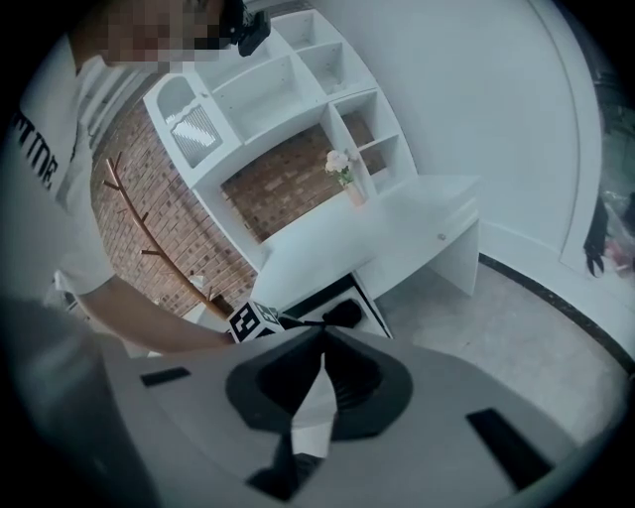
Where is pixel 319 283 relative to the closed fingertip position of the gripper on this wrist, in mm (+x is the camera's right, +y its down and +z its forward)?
(-4, 25, 298)

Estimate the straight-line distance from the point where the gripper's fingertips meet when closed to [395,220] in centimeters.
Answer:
46.4

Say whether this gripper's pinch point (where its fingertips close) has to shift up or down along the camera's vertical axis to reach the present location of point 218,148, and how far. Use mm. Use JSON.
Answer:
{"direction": "up", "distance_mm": 479}

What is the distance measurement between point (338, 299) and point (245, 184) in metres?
0.839

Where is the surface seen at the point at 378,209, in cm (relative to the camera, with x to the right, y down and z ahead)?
(22.8, -18.7, 59.5)

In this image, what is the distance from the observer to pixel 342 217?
2.339 feet

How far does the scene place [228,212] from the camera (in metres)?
0.710

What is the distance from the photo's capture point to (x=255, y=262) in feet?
2.383

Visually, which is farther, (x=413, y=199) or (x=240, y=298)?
(x=240, y=298)

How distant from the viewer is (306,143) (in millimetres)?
784

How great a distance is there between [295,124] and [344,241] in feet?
1.977

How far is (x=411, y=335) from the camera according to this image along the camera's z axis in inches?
30.60

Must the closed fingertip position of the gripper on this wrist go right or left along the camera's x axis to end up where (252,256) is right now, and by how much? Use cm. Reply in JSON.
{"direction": "left", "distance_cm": 35.9}

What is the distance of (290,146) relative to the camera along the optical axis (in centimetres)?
77.3

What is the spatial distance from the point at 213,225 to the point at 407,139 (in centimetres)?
150.4

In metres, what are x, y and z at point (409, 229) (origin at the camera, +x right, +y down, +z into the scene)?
(0.244, -0.071, 0.394)

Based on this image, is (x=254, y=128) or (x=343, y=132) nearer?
(x=343, y=132)

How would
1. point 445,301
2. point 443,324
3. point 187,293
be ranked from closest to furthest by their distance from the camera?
point 443,324, point 445,301, point 187,293

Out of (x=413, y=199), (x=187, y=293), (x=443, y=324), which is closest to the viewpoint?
(x=413, y=199)

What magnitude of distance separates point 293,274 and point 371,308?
29.1 cm

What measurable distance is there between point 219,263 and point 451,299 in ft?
5.295

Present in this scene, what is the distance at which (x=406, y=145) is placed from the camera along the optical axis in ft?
2.030

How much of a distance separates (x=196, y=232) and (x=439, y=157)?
5.528 feet

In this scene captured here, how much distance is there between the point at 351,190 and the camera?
706 mm

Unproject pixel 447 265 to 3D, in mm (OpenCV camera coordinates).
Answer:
(831, 72, 842)

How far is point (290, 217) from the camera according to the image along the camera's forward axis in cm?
94.7

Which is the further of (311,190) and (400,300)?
(400,300)
